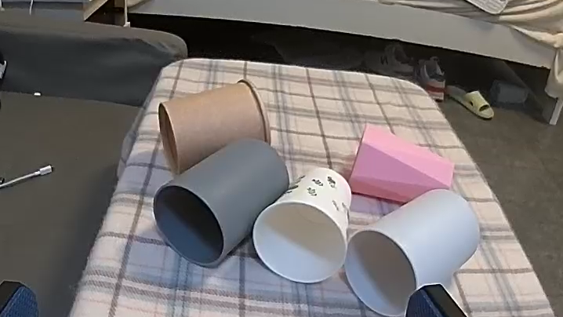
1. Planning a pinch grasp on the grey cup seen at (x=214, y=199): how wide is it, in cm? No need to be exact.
6cm or so.
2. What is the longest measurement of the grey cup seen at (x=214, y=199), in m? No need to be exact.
0.12m or so.
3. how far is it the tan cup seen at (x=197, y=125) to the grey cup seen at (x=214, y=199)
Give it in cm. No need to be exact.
Around 11cm.
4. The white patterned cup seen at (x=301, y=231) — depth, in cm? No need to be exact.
Around 35cm.
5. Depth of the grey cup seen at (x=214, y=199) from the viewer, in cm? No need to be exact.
About 34cm from the camera.
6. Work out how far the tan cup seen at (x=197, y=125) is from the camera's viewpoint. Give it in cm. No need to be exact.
43cm or so.
